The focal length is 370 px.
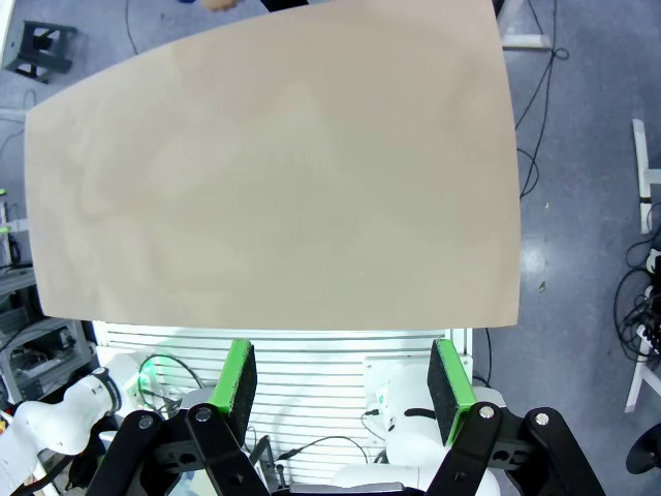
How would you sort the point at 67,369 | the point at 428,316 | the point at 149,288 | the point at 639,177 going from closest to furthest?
the point at 428,316
the point at 149,288
the point at 639,177
the point at 67,369

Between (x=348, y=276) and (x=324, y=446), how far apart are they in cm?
51.5

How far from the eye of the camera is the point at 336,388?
840 mm

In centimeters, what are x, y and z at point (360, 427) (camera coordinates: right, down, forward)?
(7.0, 41.6, 84.9)

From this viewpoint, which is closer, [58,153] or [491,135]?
[491,135]

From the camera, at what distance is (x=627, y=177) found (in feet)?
4.024

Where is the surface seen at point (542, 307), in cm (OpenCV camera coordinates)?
(89.3, 21.6, 141.2)

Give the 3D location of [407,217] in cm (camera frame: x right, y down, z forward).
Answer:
(12.4, -6.4, 60.8)

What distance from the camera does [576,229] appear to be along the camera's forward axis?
132.5cm

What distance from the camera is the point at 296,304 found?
674mm

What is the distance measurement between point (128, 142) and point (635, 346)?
82.18 inches

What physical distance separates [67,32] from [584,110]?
2837 mm

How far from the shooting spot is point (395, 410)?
2.183ft

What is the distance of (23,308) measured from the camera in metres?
1.760

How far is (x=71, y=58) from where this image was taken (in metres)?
1.689

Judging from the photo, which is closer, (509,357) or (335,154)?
(335,154)

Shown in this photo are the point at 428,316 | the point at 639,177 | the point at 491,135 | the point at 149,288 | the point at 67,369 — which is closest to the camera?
the point at 491,135

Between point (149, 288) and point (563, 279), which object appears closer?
point (149, 288)

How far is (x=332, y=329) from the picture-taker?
2.192ft

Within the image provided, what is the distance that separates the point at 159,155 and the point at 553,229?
1.420 meters

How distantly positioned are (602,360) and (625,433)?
1.828 ft

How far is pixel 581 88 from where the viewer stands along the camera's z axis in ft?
3.968

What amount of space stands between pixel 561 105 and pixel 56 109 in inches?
68.93
